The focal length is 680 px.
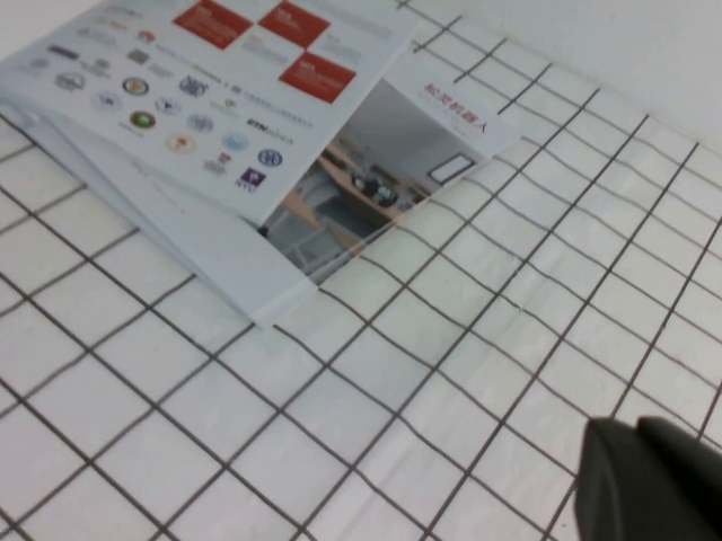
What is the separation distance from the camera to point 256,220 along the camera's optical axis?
1.385 ft

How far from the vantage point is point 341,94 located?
20.14 inches

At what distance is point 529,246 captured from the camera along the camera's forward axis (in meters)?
0.472

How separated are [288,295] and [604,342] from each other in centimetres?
20.1

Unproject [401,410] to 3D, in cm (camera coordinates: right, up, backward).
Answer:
(2.3, -6.8, -37.2)

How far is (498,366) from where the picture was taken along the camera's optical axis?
40.4 centimetres

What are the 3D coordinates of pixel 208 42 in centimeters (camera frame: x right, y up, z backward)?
(-11.1, 18.0, -50.8)

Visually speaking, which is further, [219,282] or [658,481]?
[219,282]

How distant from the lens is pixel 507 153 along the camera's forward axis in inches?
20.77

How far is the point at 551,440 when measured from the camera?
382mm

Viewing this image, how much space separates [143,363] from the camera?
0.358 meters

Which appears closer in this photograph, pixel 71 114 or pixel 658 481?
pixel 658 481

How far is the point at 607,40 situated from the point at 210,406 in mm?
458

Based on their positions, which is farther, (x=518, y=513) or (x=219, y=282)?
(x=219, y=282)

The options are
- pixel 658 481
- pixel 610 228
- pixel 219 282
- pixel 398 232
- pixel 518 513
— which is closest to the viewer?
pixel 658 481

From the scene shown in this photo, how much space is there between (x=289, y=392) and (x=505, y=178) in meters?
0.248

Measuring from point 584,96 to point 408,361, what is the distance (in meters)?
0.337

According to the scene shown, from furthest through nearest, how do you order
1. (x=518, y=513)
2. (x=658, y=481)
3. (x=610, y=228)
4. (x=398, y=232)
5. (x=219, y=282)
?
(x=610, y=228), (x=398, y=232), (x=219, y=282), (x=518, y=513), (x=658, y=481)

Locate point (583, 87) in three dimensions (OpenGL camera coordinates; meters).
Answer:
(0.198, 0.174, -0.606)

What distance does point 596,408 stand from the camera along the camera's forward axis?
0.401 m

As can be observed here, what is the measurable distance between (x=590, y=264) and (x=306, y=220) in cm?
19.9

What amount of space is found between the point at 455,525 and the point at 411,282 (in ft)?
0.493

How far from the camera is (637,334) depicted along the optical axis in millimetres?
444
